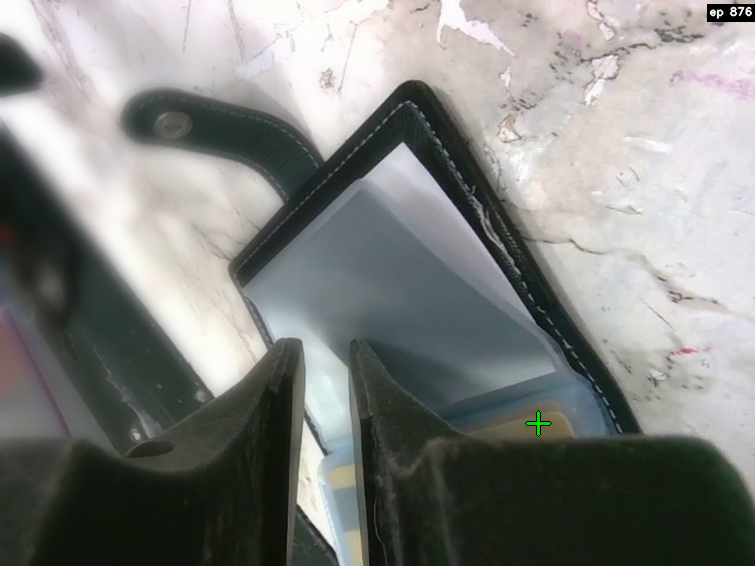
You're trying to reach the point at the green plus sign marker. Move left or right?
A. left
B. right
B. right
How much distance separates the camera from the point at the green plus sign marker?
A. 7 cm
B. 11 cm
B. 11 cm
